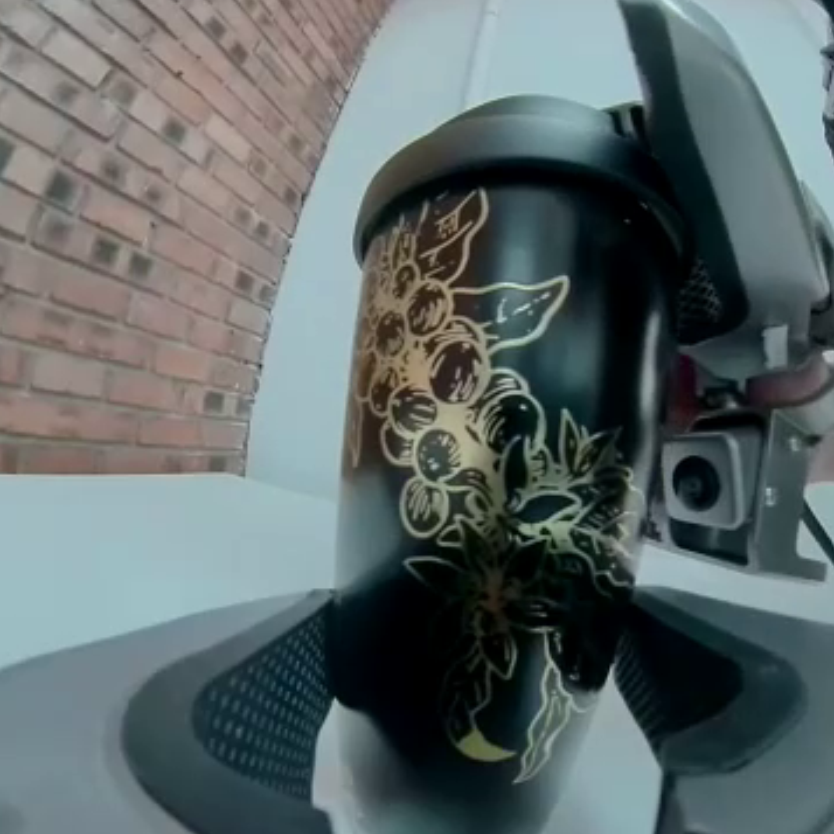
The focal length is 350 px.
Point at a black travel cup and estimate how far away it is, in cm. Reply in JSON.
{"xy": [519, 241], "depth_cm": 7.5}
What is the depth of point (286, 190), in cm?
63.8
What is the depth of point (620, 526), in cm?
8.1
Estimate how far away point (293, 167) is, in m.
0.635
